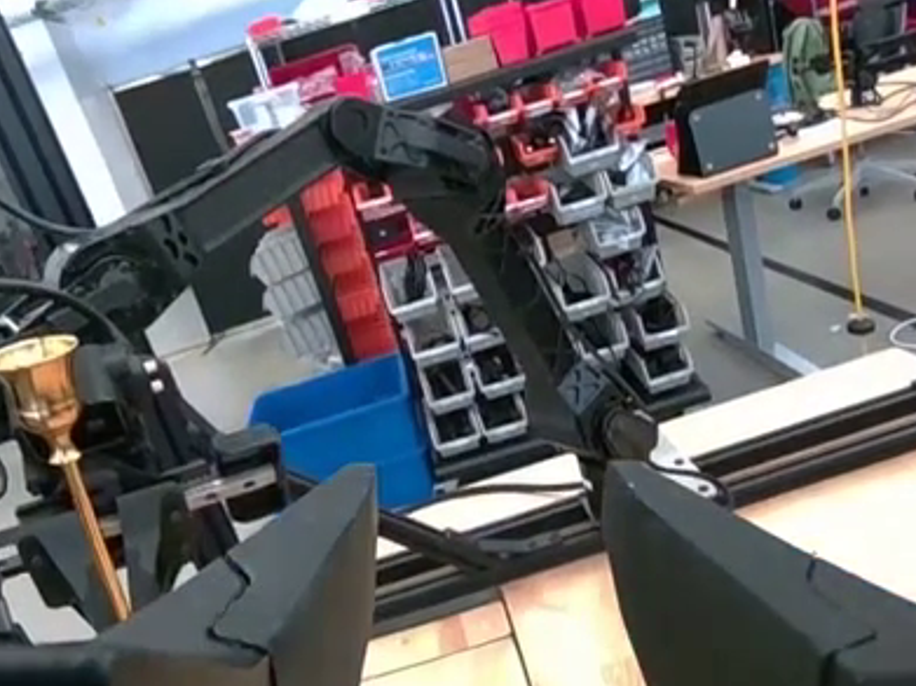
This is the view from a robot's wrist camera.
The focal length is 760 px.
how far left-right is the shiny fluted brass candlestick holder seen at 29,366 relative to the hand
[cm] Tell me briefly. -> Just about 17.7 centimetres left.
How far away from the viewer does the shiny fluted brass candlestick holder seen at 29,366 sit (cm)? Tell me briefly. -> 32.4 centimetres or so.
